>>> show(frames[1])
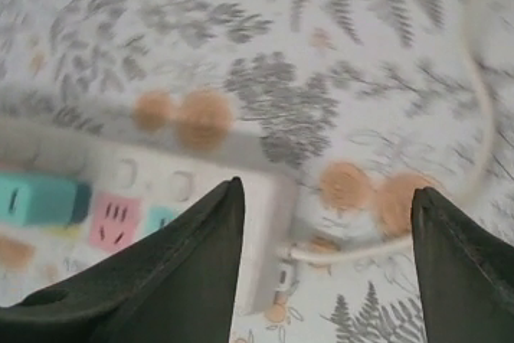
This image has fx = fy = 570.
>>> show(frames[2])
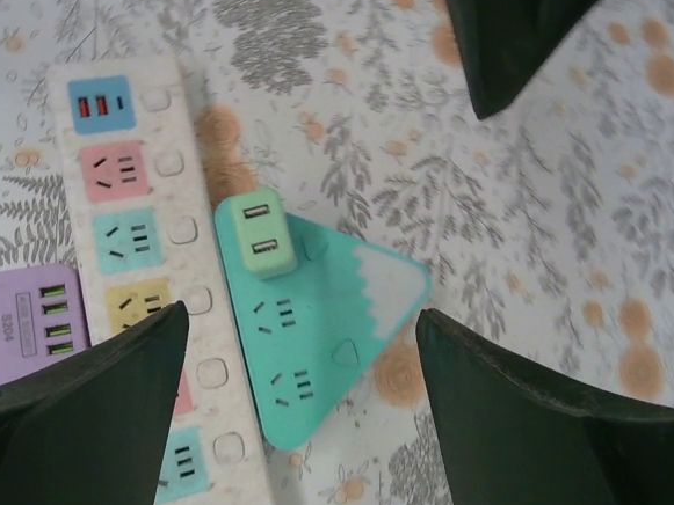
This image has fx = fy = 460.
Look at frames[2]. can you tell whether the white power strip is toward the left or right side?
Left
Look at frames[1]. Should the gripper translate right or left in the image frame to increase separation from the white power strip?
Right
